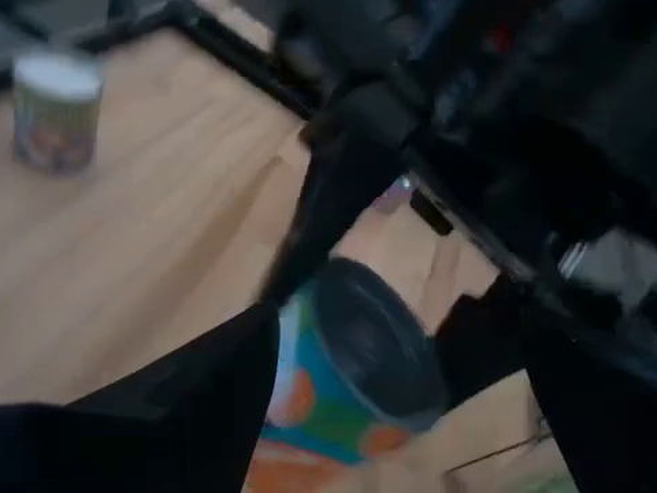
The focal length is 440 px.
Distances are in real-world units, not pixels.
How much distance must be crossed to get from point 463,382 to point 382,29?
0.125 m

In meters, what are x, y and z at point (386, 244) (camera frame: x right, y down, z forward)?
(0.086, -0.003, 0.638)

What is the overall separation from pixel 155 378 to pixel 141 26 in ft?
2.329

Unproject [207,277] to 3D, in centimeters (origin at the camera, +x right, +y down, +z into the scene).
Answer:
(-12.5, 3.2, 47.5)

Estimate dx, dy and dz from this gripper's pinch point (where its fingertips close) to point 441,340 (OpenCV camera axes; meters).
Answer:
(0.028, 0.019, 0.075)

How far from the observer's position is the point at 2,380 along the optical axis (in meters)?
0.347

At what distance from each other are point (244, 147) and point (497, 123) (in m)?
0.528

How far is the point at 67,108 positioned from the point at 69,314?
7.15 inches

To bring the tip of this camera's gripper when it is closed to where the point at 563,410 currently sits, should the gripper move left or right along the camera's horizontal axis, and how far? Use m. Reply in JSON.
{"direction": "right", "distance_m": 0.027}

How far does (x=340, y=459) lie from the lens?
135 mm

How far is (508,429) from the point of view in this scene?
0.538 metres

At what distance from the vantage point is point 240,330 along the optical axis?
8.8 centimetres

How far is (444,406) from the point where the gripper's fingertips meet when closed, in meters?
0.058

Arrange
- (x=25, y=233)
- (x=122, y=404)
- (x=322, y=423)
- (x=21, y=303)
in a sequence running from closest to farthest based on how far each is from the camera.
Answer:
(x=122, y=404), (x=322, y=423), (x=21, y=303), (x=25, y=233)

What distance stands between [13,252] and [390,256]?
42.5 centimetres

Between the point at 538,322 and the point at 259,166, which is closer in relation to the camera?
the point at 538,322

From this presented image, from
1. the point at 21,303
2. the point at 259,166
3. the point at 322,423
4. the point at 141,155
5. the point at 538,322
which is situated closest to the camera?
the point at 538,322

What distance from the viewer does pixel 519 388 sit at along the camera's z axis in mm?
591

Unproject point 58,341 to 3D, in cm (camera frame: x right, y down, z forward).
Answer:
(-21.9, 7.8, 37.9)

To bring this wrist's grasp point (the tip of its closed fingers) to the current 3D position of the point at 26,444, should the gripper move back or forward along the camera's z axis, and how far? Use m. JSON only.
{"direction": "back", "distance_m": 0.070}

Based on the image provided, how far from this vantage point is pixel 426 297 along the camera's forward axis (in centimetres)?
61.1

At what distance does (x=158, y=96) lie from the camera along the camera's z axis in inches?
23.78

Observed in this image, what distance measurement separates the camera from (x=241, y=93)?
0.692 metres

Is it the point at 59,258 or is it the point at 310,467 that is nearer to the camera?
the point at 310,467

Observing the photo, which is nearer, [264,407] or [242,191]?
[264,407]

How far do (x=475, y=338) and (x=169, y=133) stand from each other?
1.676 ft

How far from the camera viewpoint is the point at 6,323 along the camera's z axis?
370mm
